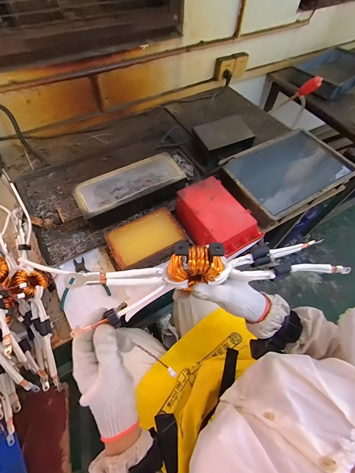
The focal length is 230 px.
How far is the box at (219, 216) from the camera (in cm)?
65.8
